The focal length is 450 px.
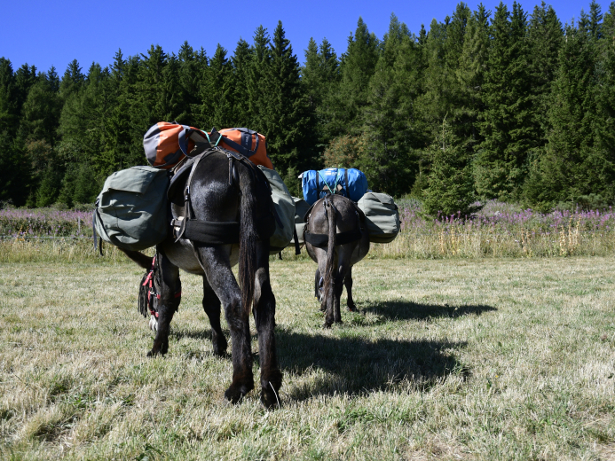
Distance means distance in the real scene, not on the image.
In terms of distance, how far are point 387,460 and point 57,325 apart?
4.57 meters

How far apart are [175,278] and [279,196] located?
1235 millimetres

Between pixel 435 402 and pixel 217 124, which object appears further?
pixel 217 124

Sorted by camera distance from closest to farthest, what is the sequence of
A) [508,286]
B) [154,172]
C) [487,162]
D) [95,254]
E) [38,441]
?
[38,441]
[154,172]
[508,286]
[95,254]
[487,162]

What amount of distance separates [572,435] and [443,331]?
2.68 m

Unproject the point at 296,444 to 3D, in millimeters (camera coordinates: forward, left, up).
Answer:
(2445, 57, -1153)

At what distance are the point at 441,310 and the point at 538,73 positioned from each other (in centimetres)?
4292

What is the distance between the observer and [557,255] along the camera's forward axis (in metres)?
13.9

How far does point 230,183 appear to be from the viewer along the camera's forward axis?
10.2 ft

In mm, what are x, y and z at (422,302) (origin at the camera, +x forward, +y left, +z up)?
(7373, -1873, -1173)

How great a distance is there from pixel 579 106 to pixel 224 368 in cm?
3296

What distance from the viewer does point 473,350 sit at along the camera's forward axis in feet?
14.1

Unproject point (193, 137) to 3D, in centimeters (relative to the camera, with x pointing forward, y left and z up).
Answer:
(400, 100, 82)

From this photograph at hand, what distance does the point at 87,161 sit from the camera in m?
57.2

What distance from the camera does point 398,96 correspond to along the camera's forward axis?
44.5 metres

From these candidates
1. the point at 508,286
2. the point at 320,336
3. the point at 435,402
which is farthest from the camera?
the point at 508,286

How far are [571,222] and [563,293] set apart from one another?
8.76 m

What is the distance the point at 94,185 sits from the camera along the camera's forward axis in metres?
43.4

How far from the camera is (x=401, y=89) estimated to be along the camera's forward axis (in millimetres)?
48989

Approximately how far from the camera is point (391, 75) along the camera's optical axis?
51.0m

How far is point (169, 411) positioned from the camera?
285cm

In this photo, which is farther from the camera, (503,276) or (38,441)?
(503,276)
